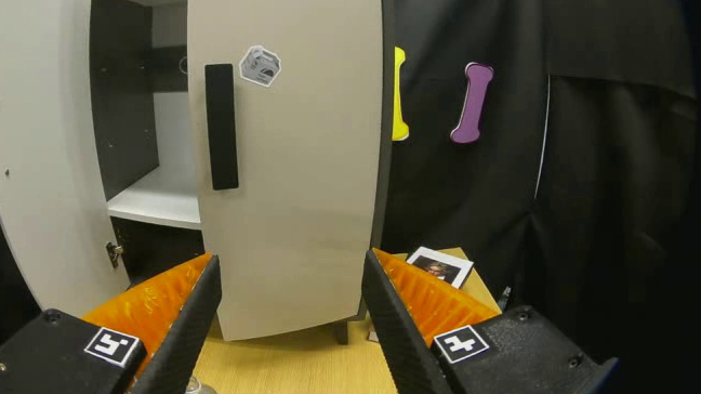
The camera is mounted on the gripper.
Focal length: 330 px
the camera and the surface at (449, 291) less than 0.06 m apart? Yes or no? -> No.
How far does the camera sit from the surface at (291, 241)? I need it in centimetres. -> 40.8 cm.
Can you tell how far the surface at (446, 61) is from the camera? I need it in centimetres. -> 94.5 cm.
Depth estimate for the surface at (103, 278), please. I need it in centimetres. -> 47.1 cm.
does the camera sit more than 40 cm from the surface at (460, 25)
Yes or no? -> Yes.
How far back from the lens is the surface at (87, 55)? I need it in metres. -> 0.374 m.
